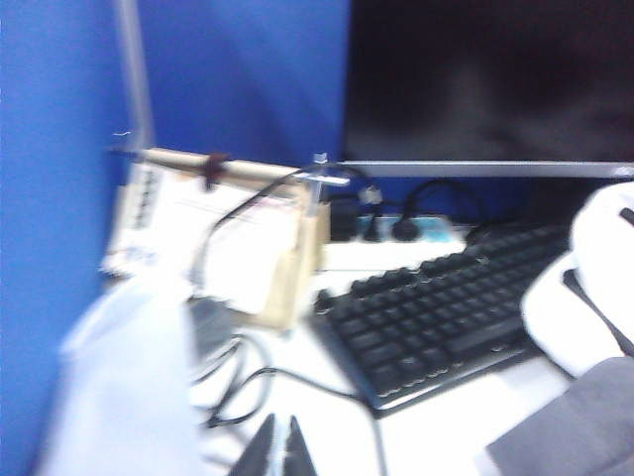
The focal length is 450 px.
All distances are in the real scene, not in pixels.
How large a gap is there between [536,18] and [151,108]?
1.462 feet

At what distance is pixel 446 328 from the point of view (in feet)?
1.326

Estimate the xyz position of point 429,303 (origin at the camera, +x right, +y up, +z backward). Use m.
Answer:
(0.100, -0.062, -0.434)

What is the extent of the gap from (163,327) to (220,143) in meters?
0.313

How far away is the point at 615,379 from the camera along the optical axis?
303 mm

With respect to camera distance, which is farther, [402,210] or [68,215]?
[402,210]

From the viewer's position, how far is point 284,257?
432mm

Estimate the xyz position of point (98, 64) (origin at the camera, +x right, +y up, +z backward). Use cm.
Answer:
(-22.0, 16.9, -43.8)

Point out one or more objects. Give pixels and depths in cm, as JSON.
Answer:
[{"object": "black keyboard", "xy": [436, 313], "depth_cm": 42.4}, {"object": "desk calendar", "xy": [214, 233], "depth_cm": 44.1}]

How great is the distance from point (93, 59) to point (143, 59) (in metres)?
0.130

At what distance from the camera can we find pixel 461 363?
387 mm

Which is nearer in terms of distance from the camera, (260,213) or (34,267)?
(34,267)

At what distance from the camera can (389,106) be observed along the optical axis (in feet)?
1.450

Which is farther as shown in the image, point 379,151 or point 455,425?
point 379,151

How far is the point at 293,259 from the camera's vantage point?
1.420 feet

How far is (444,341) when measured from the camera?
0.394 metres

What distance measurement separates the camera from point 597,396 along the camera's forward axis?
0.981 ft

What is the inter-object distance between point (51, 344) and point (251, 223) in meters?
0.190
